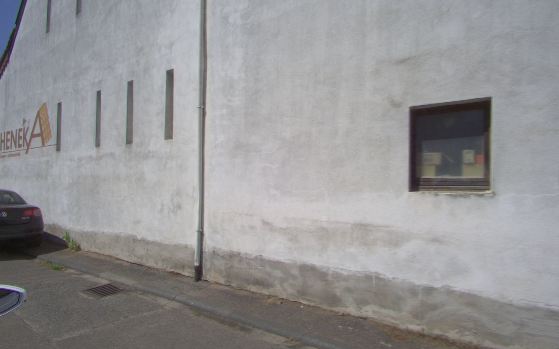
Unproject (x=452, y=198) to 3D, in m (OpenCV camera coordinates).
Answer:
(1.75, 0.18, 2.88)

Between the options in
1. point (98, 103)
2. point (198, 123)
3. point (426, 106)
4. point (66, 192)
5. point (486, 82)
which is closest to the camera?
point (486, 82)

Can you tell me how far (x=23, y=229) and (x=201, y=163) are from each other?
4408 millimetres

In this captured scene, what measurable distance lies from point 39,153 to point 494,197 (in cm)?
1052

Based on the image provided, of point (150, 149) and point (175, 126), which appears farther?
point (150, 149)

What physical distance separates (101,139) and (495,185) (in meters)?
7.34

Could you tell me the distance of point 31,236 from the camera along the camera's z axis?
257 inches

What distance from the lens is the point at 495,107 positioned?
2.78m

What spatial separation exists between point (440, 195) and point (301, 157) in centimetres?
167

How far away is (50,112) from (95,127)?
2.51m

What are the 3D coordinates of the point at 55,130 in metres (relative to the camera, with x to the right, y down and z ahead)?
(-6.01, -1.27, 7.67)

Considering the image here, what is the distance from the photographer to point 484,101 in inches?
112

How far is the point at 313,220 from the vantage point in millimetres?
3673

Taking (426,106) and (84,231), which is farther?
(84,231)

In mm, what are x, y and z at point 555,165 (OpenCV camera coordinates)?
(2395, -115, 2485)

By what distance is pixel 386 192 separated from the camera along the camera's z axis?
3.21 metres

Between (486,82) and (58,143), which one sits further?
(58,143)

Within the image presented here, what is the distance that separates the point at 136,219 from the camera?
18.5ft

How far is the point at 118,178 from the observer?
6.01 m

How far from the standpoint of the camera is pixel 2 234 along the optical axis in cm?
599

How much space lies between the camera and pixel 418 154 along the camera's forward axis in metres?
3.20

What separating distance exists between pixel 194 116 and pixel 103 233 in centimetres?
351

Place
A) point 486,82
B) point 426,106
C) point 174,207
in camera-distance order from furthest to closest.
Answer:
point 174,207 > point 426,106 > point 486,82
